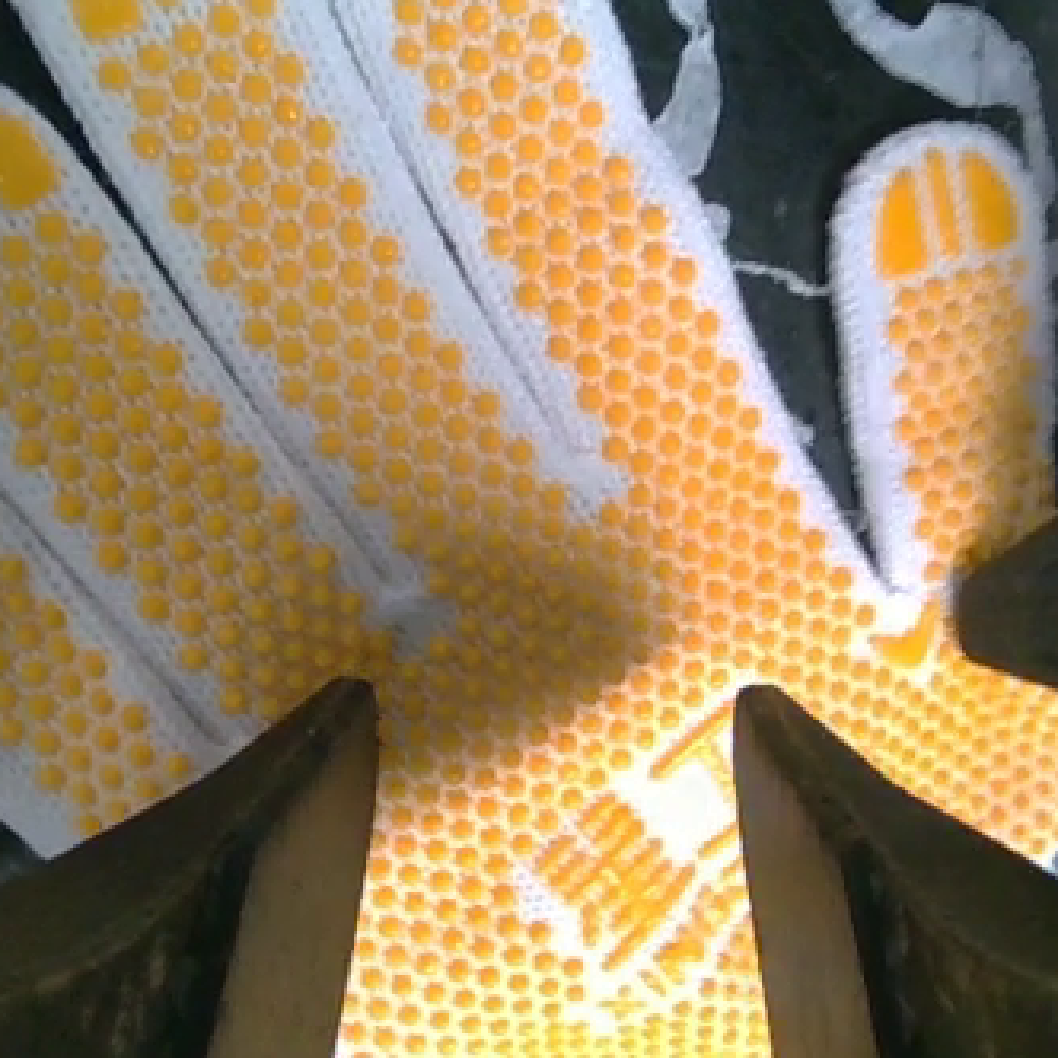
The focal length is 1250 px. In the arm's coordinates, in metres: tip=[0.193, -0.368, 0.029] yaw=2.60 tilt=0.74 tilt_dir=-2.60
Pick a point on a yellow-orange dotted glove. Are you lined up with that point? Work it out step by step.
Yellow-orange dotted glove: pixel (444, 438)
Spot straight below the gripper: (521, 682)
Error right in the picture: about -0.010 m
Error up in the picture: about 0.032 m
Picture right, in the arm's axes = (cos(yaw), sin(yaw)) = (cos(2.60), sin(2.60)) = (-0.857, 0.516)
Picture up, in the arm's axes = (-sin(yaw), cos(yaw)) = (-0.516, -0.857)
Move = error right * picture right + error up * picture up = -0.010 * (-0.857, 0.516) + 0.032 * (-0.516, -0.857) = (-0.008, -0.033) m
Target = tip + move = (0.193, -0.368) + (-0.008, -0.033) = (0.185, -0.401) m
Length of the move = sqrt((-0.008)^2 + (-0.033)^2) = 0.034 m
Lined up (within 0.02 m)? 0.034 >= 0.02, so no
